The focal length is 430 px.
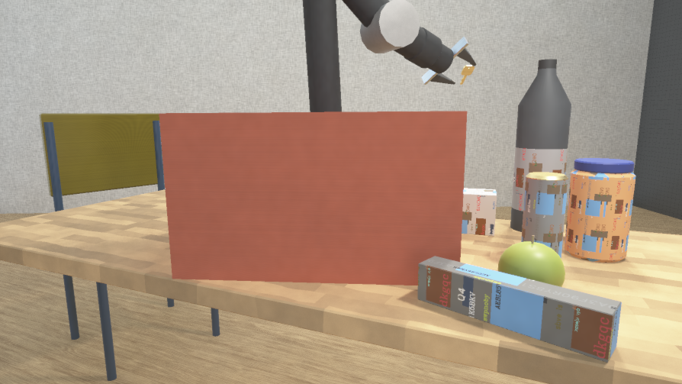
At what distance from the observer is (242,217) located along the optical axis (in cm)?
55.1

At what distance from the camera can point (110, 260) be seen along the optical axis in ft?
2.133

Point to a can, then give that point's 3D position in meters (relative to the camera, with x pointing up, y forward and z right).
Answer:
(545,209), at (-0.024, 0.574, 0.275)

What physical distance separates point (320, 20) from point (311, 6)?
31 mm

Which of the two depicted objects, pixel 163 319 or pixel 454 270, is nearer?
pixel 454 270

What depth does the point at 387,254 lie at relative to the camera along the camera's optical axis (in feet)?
1.783

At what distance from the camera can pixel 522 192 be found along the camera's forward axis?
0.783 metres

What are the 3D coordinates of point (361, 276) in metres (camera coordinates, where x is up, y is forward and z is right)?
(-0.110, 0.552, 0.027)

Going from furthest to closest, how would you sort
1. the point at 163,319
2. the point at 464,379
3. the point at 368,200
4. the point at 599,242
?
the point at 163,319
the point at 464,379
the point at 599,242
the point at 368,200

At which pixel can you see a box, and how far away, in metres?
[523,305], 0.419 metres

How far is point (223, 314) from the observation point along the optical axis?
1.824 metres

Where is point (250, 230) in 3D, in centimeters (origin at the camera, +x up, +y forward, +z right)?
(-5.1, 55.4, -11.8)

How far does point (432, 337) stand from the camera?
432 millimetres

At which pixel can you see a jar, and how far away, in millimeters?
[599,209], 612 millimeters

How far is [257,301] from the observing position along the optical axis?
1.705 ft

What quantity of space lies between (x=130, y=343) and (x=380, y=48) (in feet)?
4.696

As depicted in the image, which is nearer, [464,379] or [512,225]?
[512,225]

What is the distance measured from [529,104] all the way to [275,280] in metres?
0.535

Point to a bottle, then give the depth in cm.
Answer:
(540, 133), 74.8 cm

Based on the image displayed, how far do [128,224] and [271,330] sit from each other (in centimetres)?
96.8

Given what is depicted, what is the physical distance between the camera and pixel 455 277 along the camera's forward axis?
467mm
